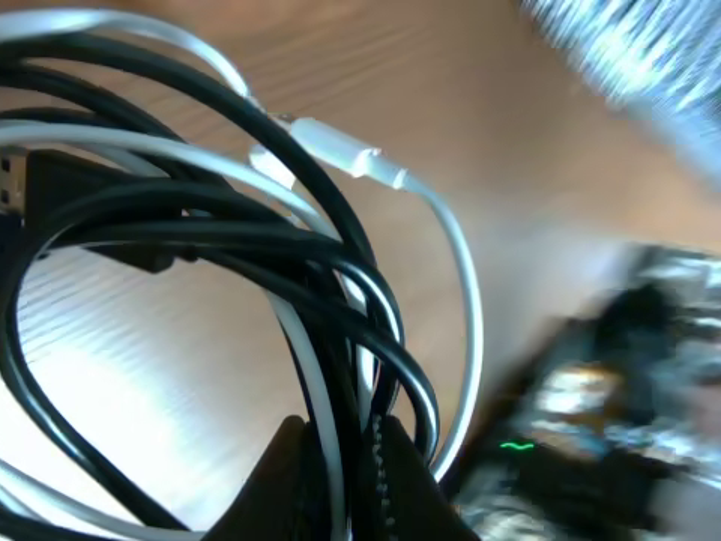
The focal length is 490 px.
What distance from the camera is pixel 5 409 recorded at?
0.154m

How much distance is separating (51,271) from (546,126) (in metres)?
0.422

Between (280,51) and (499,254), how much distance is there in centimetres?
29.6

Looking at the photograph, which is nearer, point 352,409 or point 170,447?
point 352,409

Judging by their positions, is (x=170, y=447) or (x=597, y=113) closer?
(x=170, y=447)

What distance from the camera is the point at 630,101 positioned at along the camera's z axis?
0.354 feet

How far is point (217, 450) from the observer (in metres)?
0.233

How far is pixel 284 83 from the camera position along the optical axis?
0.209 m

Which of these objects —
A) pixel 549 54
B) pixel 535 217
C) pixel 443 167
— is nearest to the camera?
pixel 443 167

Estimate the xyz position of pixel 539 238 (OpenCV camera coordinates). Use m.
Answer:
(0.187, -0.034, 0.517)

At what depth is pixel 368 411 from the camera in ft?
0.303

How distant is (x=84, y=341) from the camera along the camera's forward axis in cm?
16.8

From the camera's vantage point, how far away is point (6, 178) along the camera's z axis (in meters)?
0.094

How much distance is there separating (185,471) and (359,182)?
167 millimetres

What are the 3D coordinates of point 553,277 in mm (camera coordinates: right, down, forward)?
(230, 8, 590)

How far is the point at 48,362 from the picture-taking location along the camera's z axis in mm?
161

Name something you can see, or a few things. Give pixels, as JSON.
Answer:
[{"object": "white plug", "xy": [353, 151]}, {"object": "cables", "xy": [161, 256]}, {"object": "black USB plug", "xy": [2, 181]}]
